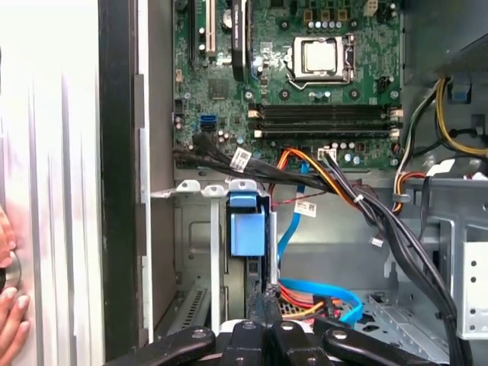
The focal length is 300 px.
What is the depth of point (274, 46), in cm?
32.4
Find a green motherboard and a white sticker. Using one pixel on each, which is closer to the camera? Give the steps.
Green motherboard: at (207, 91), depth ≈ 32.6 cm
White sticker: at (241, 158), depth ≈ 25.6 cm
Depths: 25.6 < 32.6
Answer: white sticker
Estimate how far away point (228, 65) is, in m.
0.324
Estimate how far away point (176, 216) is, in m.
0.345
